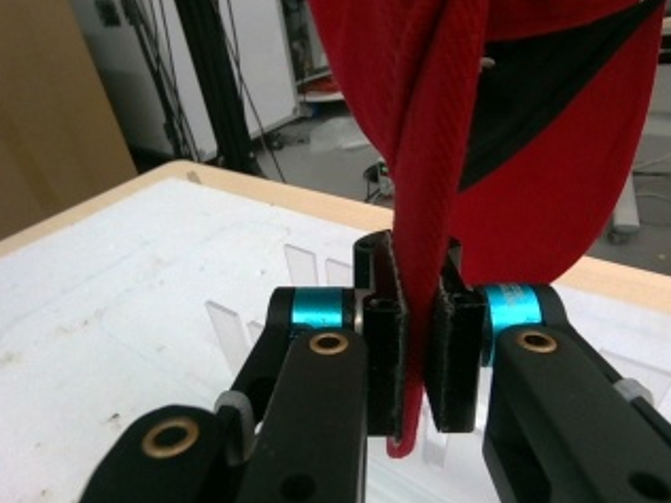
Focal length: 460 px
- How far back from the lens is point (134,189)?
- 633 mm
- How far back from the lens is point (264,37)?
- 2314 mm
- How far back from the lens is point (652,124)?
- 2112 mm
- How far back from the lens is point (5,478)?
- 265 mm
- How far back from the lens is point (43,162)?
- 1722 mm
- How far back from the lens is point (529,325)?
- 73 mm
